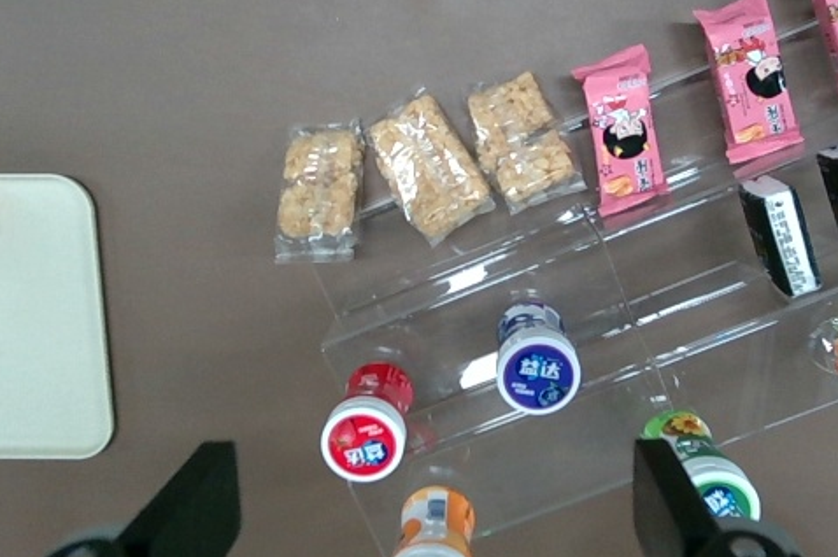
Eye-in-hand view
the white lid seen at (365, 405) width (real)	5.4cm
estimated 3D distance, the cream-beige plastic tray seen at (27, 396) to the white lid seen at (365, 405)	39.2cm
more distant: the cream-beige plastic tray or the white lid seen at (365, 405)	The cream-beige plastic tray
